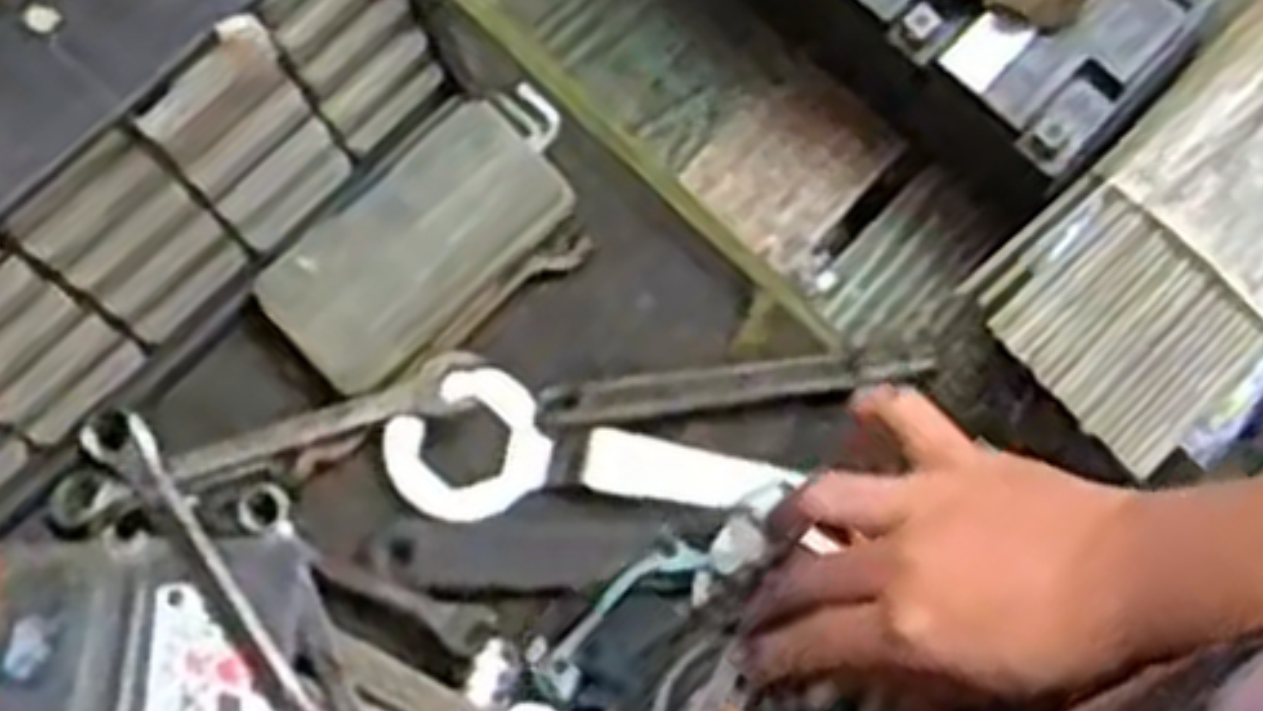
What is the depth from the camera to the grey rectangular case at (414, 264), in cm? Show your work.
Edge pixels: (299, 354), (559, 123)
Physical span across the line of sight ≈ 15.0 cm
Span in pixels = √((559 - 299)² + (354 - 123)²) = 348 px
Focal length ≈ 2000 px
Depth = focal length · physical span / span in pixels = 2000 · 15.0 / 348 = 86.2 cm
